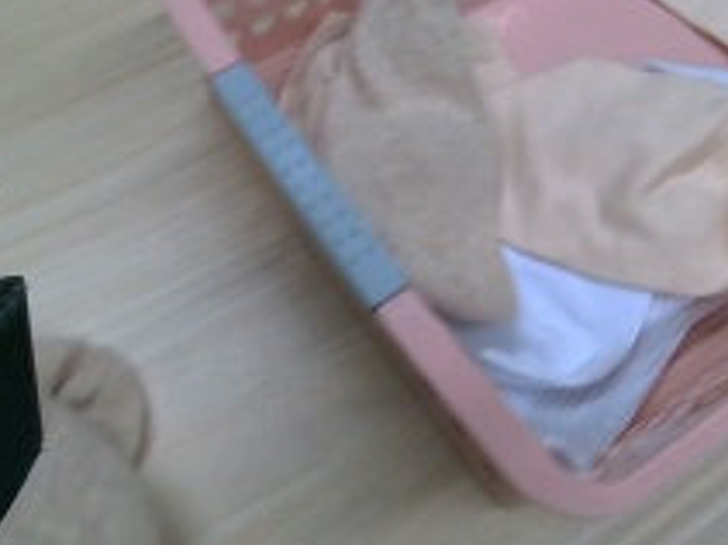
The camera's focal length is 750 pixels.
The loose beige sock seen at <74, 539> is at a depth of 21 centimetres.
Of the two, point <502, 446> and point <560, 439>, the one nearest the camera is point <502, 446>.
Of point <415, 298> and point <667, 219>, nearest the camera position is point <415, 298>.
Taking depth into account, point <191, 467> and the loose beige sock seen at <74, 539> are 4 centimetres apart.
